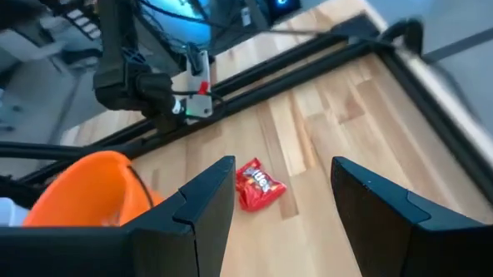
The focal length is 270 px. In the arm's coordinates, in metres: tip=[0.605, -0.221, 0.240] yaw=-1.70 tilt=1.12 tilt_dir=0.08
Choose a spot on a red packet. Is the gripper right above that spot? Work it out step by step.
Red packet: at (260, 190)
Spot straight below the gripper: below the image
Gap right in the image ≈ -0.101 m
Gap up in the image ≈ 0.108 m
Image right, in the arm's axes = (cos(yaw), sin(yaw)) = (cos(-1.70), sin(-1.70)) = (-0.129, -0.992)
Image up, in the arm's axes = (-sin(yaw), cos(yaw)) = (0.992, -0.129)
Move = gap right * image right + gap up * image up = -0.101 * (-0.129, -0.992) + 0.108 * (0.992, -0.129) = (0.120, 0.086) m
Target = tip + move = (0.605, -0.221) + (0.120, 0.086) = (0.725, -0.135) m
Length of the move = sqrt(0.120^2 + 0.086^2) = 0.148 m
Lined up (within 0.02 m)? 0.148 >= 0.02, so no
